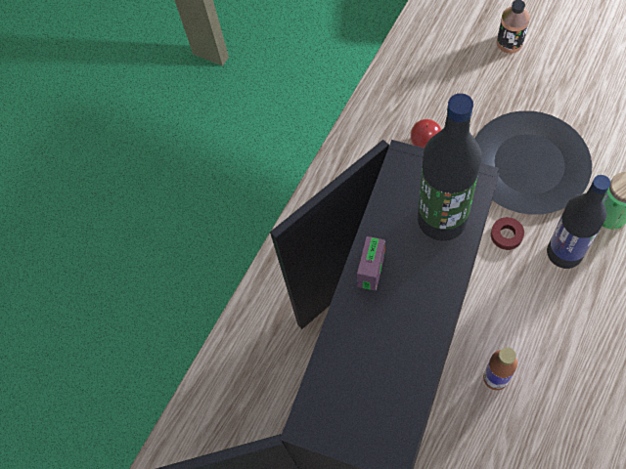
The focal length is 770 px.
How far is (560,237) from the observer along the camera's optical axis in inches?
59.16

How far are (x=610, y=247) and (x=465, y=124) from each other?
2.732 feet

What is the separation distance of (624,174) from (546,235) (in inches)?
8.05

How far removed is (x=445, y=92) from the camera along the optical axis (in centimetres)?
180.4

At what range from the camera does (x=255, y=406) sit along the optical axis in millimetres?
1519

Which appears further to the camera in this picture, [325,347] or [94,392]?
[94,392]

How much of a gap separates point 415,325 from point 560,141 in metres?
0.812

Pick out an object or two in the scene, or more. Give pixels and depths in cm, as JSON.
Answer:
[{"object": "plate", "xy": [535, 161], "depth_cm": 170.1}, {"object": "jar", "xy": [622, 198], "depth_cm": 150.5}, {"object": "bottle", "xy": [500, 368], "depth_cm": 138.9}]

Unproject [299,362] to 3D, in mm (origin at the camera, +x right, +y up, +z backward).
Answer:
(-26, -257, -1551)

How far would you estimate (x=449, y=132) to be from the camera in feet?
3.074

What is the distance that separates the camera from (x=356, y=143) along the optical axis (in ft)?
5.784

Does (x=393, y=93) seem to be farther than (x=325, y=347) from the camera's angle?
Yes

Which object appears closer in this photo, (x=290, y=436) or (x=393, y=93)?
(x=290, y=436)

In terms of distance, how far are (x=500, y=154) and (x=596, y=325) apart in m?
0.434

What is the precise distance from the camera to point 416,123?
67.25 inches

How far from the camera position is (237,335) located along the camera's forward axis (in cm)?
158.6

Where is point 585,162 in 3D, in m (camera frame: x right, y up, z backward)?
(0.601, 0.159, -1.679)

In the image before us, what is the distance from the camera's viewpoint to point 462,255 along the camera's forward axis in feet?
3.749
